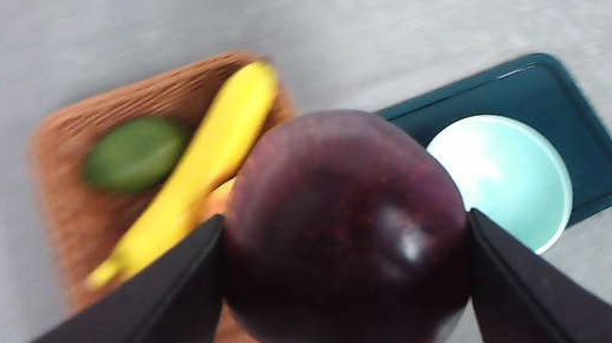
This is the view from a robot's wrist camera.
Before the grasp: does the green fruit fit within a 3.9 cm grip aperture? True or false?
false
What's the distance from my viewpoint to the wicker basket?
41.5 cm
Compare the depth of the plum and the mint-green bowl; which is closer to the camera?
the plum
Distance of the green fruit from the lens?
41.3 cm
